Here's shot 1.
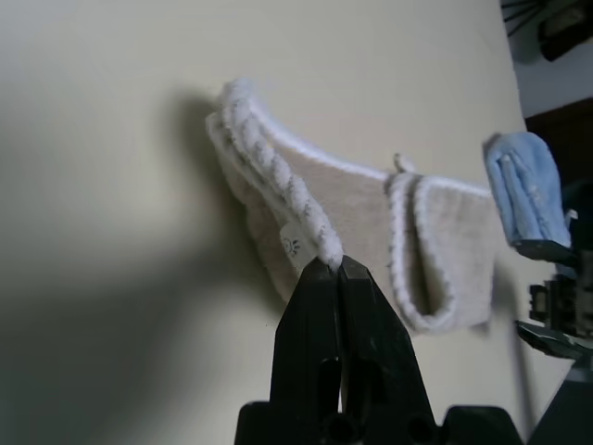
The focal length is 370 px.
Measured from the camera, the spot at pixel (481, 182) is 467 millimeters away.
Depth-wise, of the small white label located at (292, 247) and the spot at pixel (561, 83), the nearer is the small white label located at (292, 247).
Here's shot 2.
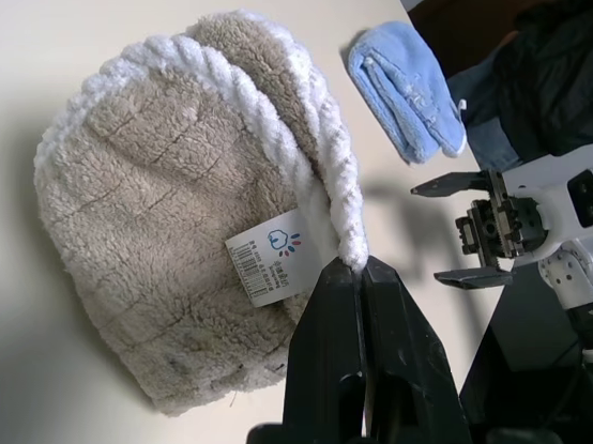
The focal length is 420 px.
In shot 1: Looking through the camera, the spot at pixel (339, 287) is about 100 millimeters away.
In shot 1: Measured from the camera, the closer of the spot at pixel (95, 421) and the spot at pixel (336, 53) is the spot at pixel (95, 421).
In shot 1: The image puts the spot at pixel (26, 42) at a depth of 124 millimeters.
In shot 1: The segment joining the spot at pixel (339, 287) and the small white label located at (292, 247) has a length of 37 millimeters.
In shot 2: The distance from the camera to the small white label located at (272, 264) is 127 millimeters.
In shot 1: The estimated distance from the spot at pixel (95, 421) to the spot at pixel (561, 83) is 1998 millimeters.
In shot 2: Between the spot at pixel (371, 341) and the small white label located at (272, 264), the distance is 52 millimeters.
